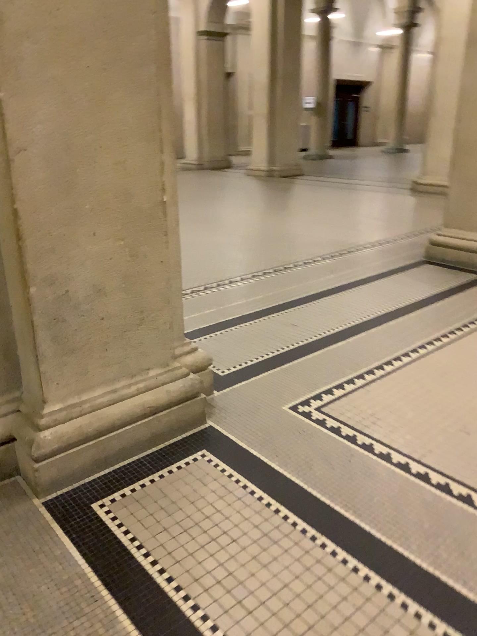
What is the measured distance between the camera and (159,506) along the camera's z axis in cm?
175

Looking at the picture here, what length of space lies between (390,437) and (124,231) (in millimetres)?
1322

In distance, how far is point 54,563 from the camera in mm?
1521

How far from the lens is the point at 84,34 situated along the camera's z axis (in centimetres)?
158

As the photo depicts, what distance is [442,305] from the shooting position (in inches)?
144

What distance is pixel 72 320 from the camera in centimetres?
180

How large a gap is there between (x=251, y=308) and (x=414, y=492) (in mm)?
1946

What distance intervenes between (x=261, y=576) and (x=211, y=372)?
1.24 m

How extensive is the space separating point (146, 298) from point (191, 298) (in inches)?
69.8

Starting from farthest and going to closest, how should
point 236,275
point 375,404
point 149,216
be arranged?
point 236,275, point 375,404, point 149,216

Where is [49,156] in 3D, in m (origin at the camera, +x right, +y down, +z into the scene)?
(-0.57, -0.47, 1.60)

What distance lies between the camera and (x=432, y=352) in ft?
9.61

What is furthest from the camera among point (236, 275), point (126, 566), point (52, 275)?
point (236, 275)

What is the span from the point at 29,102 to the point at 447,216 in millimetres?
4213

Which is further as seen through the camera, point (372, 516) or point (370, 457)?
point (370, 457)

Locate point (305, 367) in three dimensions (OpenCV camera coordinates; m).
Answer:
(0.36, 0.30, 2.76)

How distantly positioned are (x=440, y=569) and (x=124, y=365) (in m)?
1.23

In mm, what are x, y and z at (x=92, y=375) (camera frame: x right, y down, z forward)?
(-524, 231, 1903)

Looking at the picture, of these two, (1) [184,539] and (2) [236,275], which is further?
(2) [236,275]

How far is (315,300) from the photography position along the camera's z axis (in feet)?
12.3

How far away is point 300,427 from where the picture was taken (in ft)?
7.25

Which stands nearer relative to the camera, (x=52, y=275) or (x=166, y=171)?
(x=52, y=275)

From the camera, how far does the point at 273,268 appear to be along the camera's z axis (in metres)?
4.48
